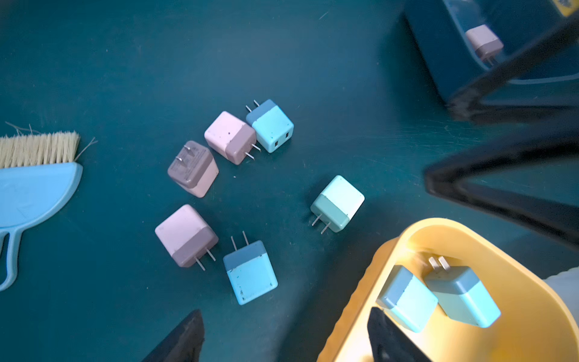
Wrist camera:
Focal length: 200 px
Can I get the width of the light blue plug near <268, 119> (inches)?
1.9 inches
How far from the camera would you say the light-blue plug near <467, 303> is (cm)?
17.9 centimetres
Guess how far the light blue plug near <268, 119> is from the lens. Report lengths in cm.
22.9 centimetres
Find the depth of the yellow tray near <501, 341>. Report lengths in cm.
19.3 centimetres
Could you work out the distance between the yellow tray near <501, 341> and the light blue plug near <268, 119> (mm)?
312 millimetres
